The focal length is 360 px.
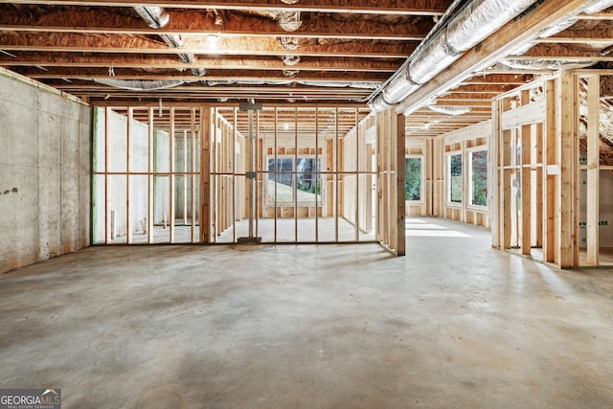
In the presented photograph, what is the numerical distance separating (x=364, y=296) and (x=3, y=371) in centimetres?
291

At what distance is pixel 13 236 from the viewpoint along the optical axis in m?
4.94

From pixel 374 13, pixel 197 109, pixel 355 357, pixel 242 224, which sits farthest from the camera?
pixel 242 224

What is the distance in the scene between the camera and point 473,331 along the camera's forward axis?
281cm

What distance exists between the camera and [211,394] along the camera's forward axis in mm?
1972

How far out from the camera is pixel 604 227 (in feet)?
22.3

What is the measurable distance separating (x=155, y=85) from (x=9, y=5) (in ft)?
7.03

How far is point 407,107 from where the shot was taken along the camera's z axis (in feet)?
18.3

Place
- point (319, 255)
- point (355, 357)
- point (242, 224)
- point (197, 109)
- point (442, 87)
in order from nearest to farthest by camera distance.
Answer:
point (355, 357) < point (442, 87) < point (319, 255) < point (197, 109) < point (242, 224)

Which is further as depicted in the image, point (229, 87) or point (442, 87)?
point (229, 87)

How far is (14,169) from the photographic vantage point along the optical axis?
4.90 meters

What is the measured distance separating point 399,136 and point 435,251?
2110 mm

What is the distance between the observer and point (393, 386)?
2.04m

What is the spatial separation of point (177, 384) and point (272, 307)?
1.37m

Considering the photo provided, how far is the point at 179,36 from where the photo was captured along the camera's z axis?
4133 mm

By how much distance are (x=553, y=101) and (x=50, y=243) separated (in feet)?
26.3

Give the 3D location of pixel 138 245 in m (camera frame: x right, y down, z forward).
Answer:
(-3.29, 0.81, 6.97)

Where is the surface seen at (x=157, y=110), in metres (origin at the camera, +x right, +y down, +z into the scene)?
(-3.46, -2.18, 8.27)

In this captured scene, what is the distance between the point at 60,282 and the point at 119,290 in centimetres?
97

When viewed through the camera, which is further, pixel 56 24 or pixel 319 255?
pixel 319 255

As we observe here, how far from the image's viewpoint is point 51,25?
369cm

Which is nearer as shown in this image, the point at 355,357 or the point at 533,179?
the point at 355,357

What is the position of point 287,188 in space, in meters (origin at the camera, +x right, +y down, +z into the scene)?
(-0.68, -0.59, 12.92)
